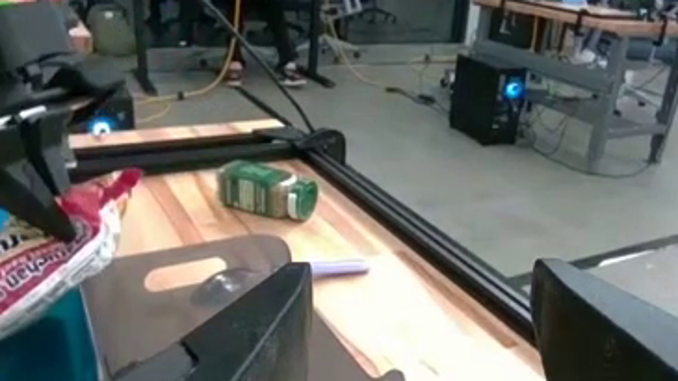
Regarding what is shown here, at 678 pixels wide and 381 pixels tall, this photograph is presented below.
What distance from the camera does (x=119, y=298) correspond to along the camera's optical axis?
0.411 metres

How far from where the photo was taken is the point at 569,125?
3.526m

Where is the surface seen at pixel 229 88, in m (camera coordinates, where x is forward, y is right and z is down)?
(4.250, -0.749, -0.704)

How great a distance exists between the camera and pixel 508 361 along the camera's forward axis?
459 mm

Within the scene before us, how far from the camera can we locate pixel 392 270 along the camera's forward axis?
57.7cm

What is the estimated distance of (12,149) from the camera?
362mm

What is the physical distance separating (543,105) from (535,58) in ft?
0.920

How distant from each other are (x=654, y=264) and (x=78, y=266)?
8.051ft

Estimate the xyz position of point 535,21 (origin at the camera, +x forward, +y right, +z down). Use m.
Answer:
(3.421, 1.133, -0.971)

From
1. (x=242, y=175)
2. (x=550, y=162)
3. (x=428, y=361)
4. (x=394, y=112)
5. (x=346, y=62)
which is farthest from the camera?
(x=346, y=62)

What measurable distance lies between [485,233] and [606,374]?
253.8 cm

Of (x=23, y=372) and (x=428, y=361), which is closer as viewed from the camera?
(x=23, y=372)

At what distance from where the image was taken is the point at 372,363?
0.451 m

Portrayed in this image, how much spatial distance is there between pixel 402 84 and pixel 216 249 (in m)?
4.398

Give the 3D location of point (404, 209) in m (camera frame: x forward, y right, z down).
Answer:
(0.686, 0.075, 0.021)

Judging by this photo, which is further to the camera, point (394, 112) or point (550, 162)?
point (394, 112)

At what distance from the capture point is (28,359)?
0.410m

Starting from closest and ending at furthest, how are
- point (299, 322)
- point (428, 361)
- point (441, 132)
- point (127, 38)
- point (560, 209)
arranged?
point (299, 322) < point (428, 361) < point (560, 209) < point (441, 132) < point (127, 38)

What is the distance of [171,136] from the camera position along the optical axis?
875 millimetres

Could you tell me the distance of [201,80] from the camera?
449.0cm

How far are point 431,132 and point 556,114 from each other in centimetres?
74.9

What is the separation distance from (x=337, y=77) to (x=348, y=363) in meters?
4.674

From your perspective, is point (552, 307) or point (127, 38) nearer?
point (552, 307)
